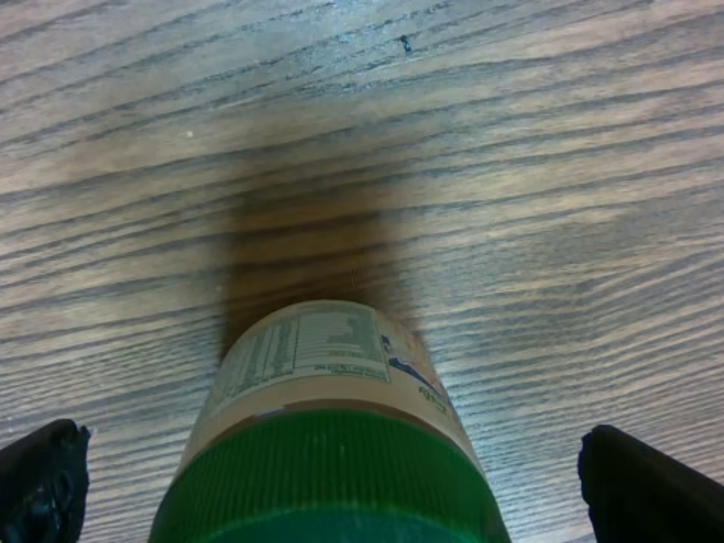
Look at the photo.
The distance from the fingertips to the green ribbed lid is 2.3 cm.
